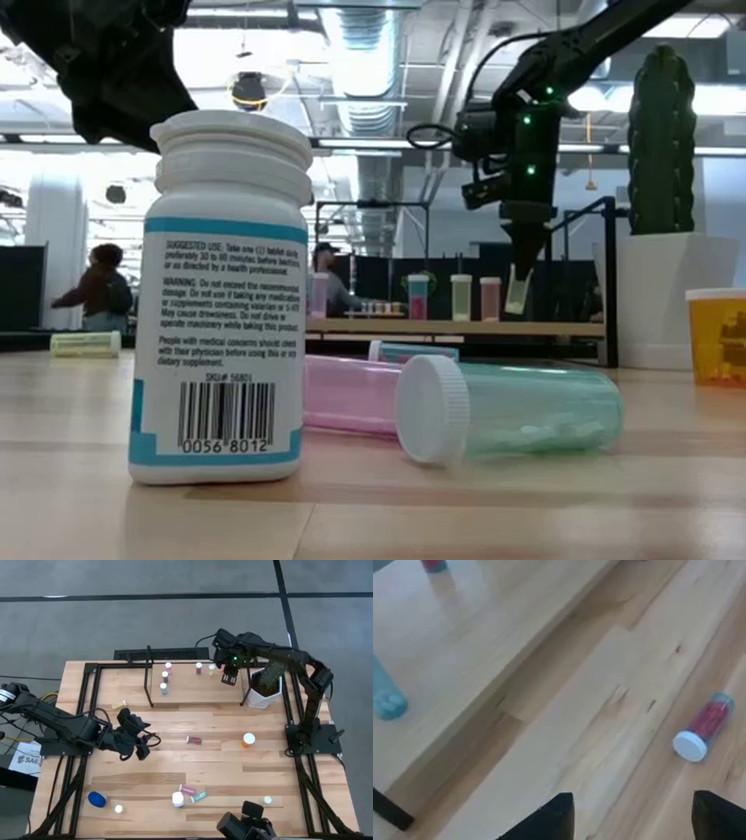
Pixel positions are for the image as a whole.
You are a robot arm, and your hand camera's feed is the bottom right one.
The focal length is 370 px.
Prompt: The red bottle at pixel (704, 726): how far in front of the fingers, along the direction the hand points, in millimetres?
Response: 187 millimetres.

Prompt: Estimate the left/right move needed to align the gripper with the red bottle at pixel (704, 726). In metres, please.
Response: 0.073 metres to the right.

